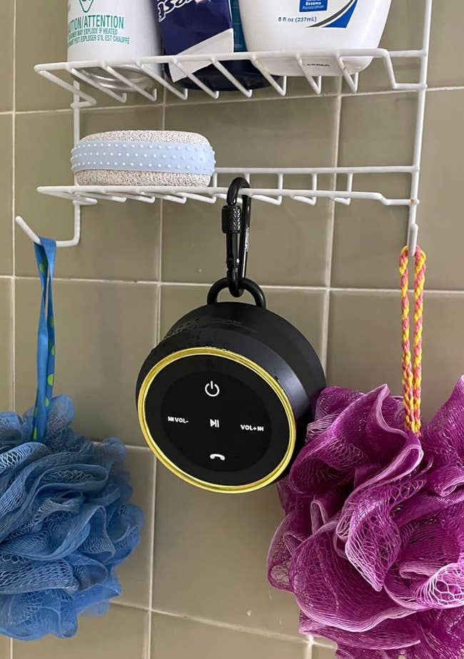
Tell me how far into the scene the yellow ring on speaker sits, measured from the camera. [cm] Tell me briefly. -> It's roughly 47.9 centimetres from the lens.
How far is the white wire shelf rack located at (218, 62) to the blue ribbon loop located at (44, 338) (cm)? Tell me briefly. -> Close to 19.1 centimetres.
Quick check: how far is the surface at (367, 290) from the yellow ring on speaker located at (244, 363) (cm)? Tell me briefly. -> Best guess: 10.4 centimetres.
